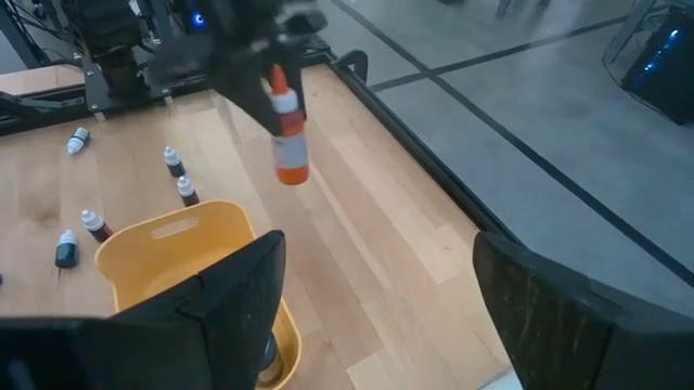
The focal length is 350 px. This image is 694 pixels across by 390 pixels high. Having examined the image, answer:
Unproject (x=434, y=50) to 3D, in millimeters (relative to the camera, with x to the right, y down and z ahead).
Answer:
(668, -1124, 2716)

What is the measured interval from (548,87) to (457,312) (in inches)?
101.73

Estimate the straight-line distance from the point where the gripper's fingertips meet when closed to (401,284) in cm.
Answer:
31.9

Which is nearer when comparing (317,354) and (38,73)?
(317,354)

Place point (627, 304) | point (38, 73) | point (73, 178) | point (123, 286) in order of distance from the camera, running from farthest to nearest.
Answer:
point (38, 73) → point (73, 178) → point (123, 286) → point (627, 304)

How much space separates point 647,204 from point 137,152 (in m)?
2.193

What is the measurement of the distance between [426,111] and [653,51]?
1518mm

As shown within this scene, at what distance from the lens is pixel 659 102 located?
226.5 cm

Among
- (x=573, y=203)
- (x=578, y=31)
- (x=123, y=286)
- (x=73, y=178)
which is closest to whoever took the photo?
(x=123, y=286)

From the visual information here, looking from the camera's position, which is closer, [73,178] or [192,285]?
[192,285]

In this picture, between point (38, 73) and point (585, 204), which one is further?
point (585, 204)

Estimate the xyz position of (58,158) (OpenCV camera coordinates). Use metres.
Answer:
(-0.424, -0.055, 0.512)

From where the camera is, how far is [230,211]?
0.385m

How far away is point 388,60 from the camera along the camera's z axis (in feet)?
8.543

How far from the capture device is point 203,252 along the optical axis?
1.352 feet

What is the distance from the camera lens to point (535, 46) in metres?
2.865

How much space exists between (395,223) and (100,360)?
44.4 centimetres

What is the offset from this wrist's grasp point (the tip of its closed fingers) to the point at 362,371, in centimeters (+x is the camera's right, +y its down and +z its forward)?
(0.4, 15.4, 23.9)

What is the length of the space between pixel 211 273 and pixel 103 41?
575 mm

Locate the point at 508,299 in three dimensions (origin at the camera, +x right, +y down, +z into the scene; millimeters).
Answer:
(41, 26, 89)

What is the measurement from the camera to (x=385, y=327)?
37.8cm

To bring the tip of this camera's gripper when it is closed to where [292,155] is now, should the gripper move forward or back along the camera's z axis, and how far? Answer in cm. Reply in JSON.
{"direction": "forward", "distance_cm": 23.5}

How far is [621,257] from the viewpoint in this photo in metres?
1.537

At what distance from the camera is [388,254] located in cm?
43.9

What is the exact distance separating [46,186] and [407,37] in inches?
110.68

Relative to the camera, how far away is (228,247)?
421mm

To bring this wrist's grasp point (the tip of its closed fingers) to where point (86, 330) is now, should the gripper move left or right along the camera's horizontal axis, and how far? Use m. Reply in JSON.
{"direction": "left", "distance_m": 0.036}
